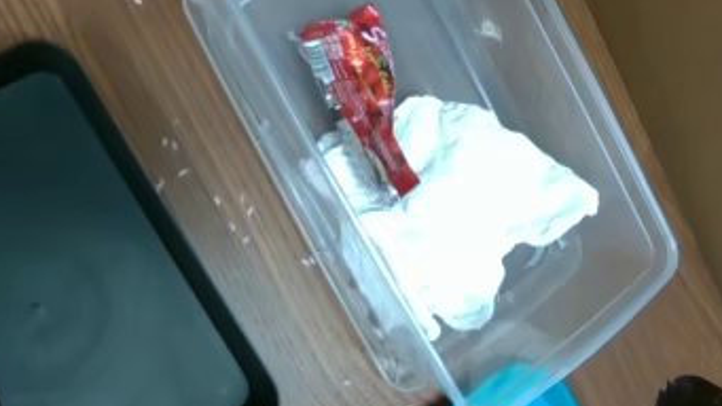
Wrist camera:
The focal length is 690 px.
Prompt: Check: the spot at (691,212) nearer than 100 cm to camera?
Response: yes

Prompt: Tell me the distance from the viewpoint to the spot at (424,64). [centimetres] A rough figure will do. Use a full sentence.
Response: Relative to the camera, the spot at (424,64) sits at a depth of 51 cm.

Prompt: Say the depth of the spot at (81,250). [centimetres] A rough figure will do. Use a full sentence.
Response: Measured from the camera, the spot at (81,250) is 42 cm away.

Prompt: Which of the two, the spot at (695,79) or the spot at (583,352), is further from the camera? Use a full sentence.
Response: Checking the spot at (695,79) against the spot at (583,352), the farther from the camera turns out to be the spot at (695,79).

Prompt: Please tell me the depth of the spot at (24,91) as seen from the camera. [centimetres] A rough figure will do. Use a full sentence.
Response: From the look of it, the spot at (24,91) is 41 cm from the camera.

